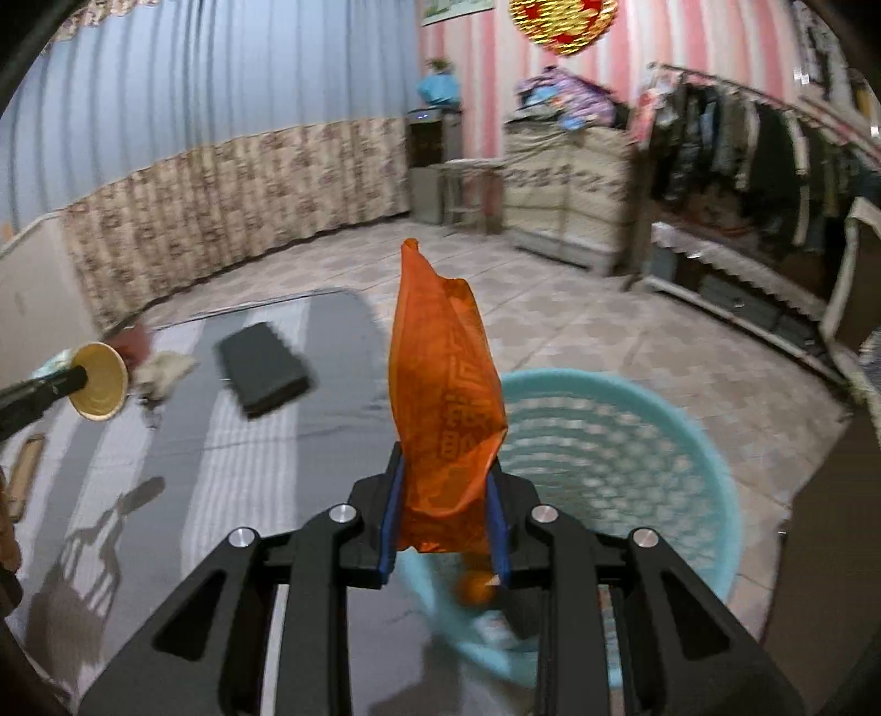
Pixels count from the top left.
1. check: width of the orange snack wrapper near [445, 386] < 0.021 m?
No.
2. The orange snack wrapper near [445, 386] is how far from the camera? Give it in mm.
98 mm.
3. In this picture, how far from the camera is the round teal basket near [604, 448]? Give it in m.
0.295 m.
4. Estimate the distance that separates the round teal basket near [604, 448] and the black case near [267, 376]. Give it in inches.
13.1 in.
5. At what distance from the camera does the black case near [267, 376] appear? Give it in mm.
298 mm.
